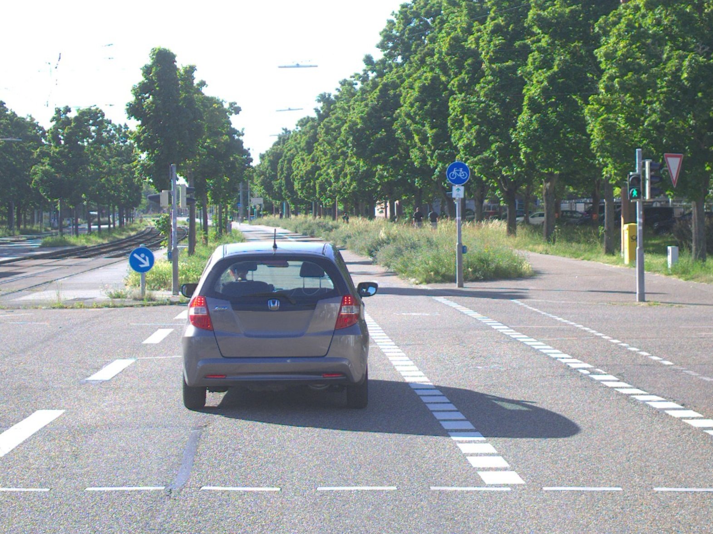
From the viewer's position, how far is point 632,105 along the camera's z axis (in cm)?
4329

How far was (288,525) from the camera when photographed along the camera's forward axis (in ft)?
28.3

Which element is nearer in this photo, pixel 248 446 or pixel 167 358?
pixel 248 446

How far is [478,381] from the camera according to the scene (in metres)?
17.1

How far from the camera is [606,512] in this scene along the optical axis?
29.8 feet

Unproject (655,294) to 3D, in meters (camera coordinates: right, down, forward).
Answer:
(6.48, 0.60, 33.82)

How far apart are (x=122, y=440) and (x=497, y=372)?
683 centimetres

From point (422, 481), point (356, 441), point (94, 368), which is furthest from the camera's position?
point (94, 368)

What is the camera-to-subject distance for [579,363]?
63.3 ft

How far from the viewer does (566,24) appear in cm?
5310

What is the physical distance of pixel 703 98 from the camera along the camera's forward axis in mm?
39863

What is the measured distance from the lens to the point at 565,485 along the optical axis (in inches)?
395

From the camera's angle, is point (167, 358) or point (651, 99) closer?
point (167, 358)

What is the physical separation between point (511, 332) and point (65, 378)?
9395 millimetres

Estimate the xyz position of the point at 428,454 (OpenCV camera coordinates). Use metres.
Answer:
(0.53, 1.36, 11.36)

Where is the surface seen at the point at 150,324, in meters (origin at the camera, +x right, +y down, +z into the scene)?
(-3.65, 1.01, 27.55)

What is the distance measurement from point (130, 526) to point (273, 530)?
0.80 meters

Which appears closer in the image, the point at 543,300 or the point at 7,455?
the point at 7,455

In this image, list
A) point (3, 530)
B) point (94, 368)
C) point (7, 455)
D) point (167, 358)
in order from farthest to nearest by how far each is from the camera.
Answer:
point (167, 358) → point (94, 368) → point (7, 455) → point (3, 530)

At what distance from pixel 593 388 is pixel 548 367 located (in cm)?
236

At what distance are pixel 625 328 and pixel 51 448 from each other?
15450 millimetres

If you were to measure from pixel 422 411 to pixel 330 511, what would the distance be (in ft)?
16.8

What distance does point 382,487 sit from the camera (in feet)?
32.2
